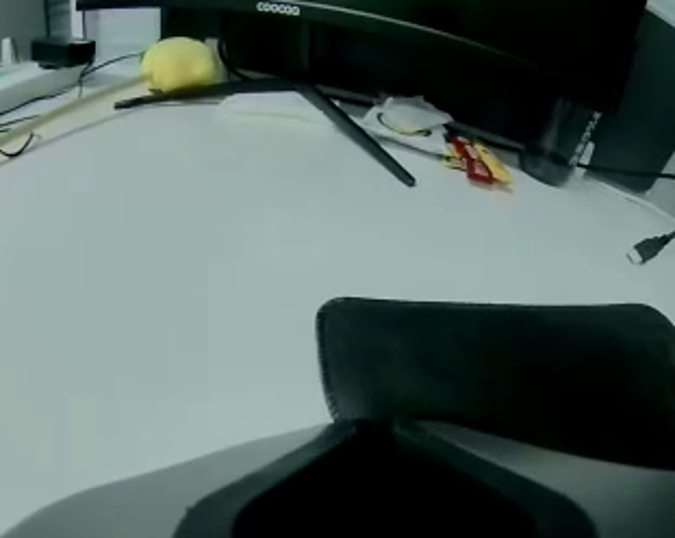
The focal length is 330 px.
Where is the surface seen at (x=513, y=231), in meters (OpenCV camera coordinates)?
(0.143, -0.031, 0.242)

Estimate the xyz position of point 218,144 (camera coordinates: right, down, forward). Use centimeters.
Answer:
(-10.3, -10.6, 26.5)

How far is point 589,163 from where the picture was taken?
1.239 ft

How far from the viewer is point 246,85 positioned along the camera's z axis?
34.7cm

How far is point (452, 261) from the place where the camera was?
7.86 inches

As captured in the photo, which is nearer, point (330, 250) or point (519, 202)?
point (330, 250)

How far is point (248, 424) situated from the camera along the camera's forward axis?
0.374 ft

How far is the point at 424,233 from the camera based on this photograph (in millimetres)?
216

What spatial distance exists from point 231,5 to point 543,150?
0.369 m

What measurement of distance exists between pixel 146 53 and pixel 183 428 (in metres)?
0.394

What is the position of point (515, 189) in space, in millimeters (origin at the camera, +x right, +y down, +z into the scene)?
(184, -83, 303)

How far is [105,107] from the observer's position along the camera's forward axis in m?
0.298

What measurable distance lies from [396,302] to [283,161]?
15.9 cm

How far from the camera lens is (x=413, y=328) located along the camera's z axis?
15.0 centimetres

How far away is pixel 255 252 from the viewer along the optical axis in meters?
0.178

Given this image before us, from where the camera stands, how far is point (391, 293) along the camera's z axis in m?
0.171

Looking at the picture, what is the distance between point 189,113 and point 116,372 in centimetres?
28.0

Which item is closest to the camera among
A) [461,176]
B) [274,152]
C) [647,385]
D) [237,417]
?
[237,417]

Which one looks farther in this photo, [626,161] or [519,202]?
[626,161]

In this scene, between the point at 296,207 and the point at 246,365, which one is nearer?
the point at 246,365

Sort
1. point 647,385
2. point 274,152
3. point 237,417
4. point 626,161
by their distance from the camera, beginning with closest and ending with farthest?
point 237,417, point 647,385, point 274,152, point 626,161

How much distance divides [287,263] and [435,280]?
8.4cm

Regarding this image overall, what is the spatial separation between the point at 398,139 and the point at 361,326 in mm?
234
